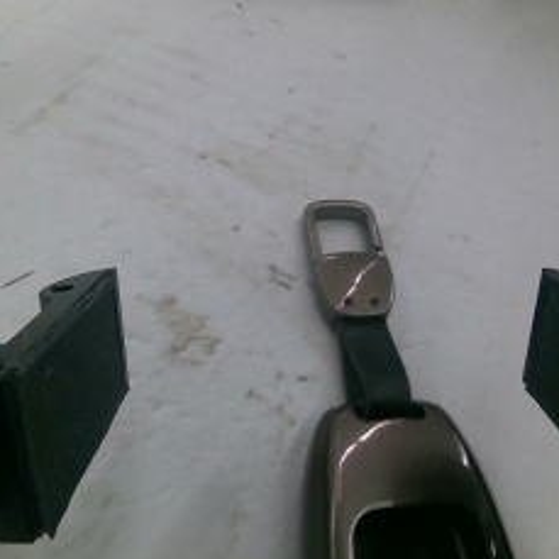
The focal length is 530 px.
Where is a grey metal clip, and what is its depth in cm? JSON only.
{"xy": [352, 272], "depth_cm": 14.4}
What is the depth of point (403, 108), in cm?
19.8
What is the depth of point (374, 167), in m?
0.179
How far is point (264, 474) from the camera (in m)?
0.121
